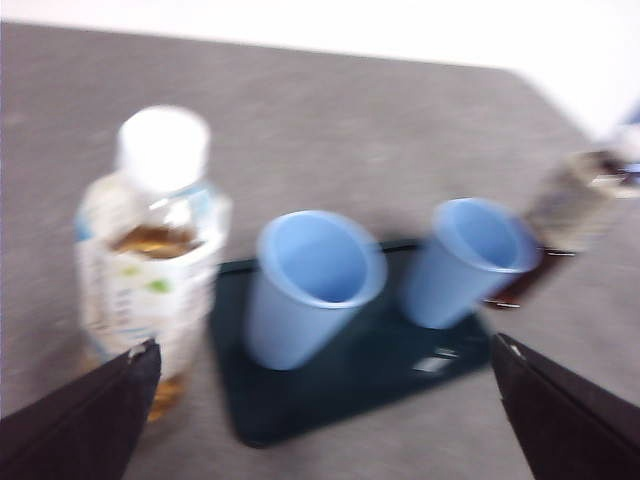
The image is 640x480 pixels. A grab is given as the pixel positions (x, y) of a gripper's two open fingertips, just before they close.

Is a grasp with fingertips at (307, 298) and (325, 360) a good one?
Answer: Yes

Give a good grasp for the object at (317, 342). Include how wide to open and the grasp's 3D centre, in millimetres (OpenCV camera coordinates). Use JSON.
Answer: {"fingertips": [[243, 269], [353, 333]], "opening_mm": 90, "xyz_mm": [-21, 43, 318]}

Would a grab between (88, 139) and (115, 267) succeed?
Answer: No

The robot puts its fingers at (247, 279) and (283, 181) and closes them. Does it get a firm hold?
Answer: No

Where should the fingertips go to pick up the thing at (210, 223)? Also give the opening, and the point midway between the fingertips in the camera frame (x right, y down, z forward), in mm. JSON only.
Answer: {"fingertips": [[73, 176], [240, 226]], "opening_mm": 71, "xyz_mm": [-72, -16, 195]}

